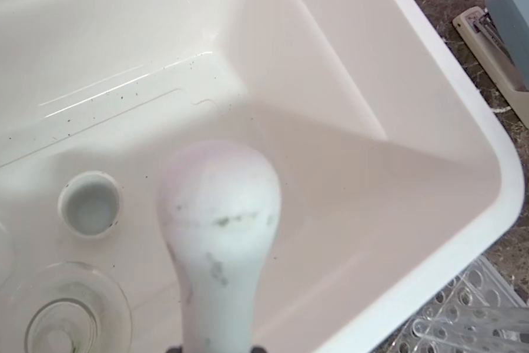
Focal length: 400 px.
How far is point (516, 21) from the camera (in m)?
0.407
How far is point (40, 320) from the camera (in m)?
0.228
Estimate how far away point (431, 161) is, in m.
0.229
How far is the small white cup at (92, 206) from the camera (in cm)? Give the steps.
Physical size ≈ 4.3 cm
Edge pixels: (73, 179), (109, 230)
Size in the image = √((109 − 73)² + (230 − 179)²) = 62 px
Distance = focal length × physical size ÷ size in the image = 400 × 4.3 ÷ 62 = 27.7 cm
